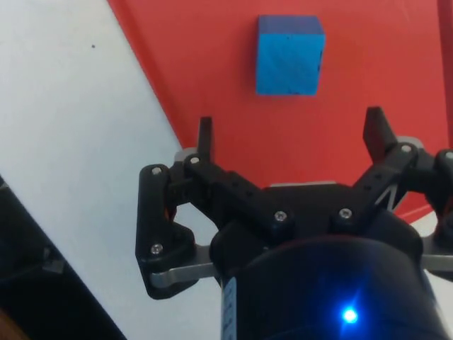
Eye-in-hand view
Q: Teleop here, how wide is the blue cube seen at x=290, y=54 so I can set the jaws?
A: 4.9 cm
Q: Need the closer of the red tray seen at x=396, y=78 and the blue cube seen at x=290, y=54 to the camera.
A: the blue cube
